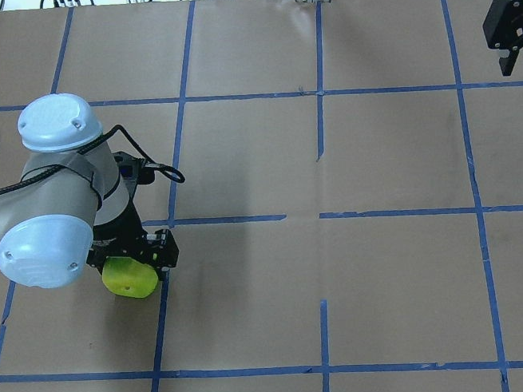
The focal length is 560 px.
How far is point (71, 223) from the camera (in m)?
0.529
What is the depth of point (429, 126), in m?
0.941
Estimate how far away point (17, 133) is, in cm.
55.4
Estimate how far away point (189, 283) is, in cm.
84.8
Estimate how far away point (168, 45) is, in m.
1.043
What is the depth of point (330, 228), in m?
0.871
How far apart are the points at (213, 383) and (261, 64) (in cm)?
56.5
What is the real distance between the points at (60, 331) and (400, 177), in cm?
57.4
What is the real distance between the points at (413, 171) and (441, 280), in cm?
18.8
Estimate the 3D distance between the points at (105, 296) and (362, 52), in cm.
60.7
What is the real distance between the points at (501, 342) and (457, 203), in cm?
22.1
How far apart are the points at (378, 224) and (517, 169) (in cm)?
24.9
